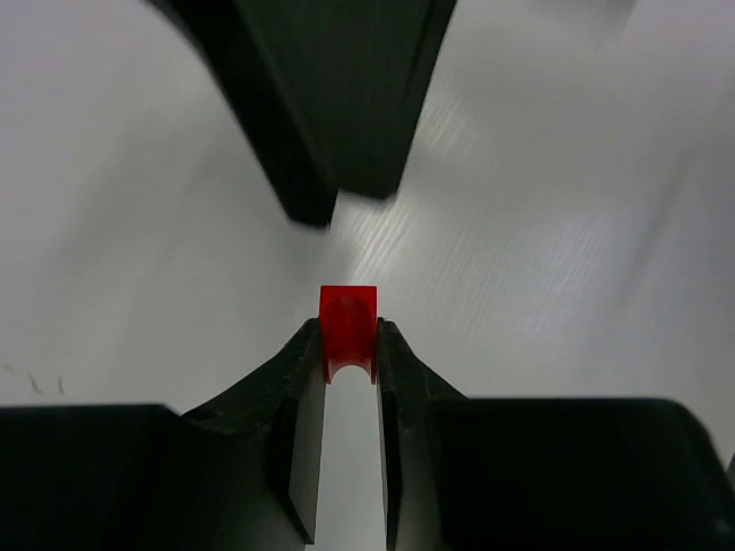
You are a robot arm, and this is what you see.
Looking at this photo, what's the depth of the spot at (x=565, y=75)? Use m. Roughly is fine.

The z-distance from the camera to the spot at (x=565, y=75) is 0.36 m.

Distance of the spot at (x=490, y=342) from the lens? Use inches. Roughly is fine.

From the lens, the spot at (x=490, y=342) is about 13 in away.

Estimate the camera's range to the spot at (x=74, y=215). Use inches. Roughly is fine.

The estimated depth of the spot at (x=74, y=215) from the camera is 13 in.

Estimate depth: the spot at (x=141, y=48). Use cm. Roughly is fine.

The camera sees the spot at (x=141, y=48) at a depth of 33 cm.

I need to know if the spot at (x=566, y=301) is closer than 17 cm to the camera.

No.

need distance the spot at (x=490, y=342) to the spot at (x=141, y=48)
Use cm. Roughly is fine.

A string stretched from the spot at (x=490, y=342) to the spot at (x=141, y=48) would measure 34 cm.

